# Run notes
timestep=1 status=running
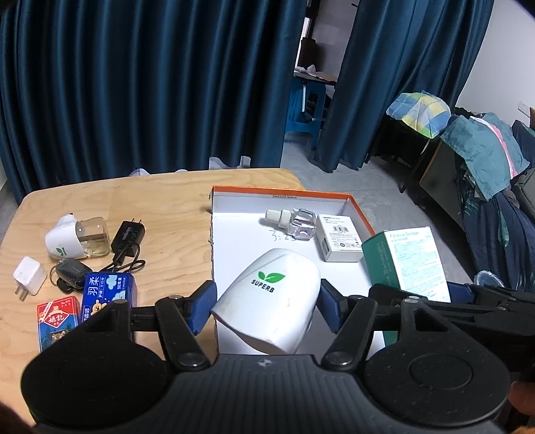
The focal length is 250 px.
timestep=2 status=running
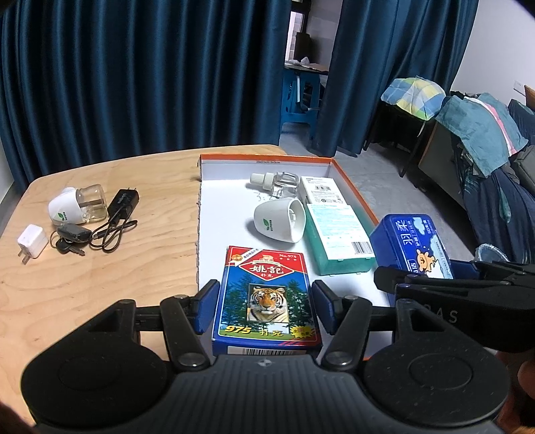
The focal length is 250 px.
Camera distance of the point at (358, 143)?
Roughly 1431 millimeters

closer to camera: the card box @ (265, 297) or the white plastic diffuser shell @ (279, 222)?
The card box

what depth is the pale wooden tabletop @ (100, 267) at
Roughly 260 millimeters

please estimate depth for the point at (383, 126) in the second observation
Roughly 1606 millimeters

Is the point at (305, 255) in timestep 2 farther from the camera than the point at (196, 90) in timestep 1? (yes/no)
No

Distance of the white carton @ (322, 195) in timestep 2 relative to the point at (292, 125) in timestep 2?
Roughly 1543 millimeters

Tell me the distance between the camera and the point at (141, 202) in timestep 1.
Roughly 379 millimeters

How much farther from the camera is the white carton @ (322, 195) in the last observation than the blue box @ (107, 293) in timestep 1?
155 millimeters

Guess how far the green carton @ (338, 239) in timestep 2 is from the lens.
Roughly 298 millimeters

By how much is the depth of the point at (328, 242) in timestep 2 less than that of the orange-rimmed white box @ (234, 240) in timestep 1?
62 millimeters

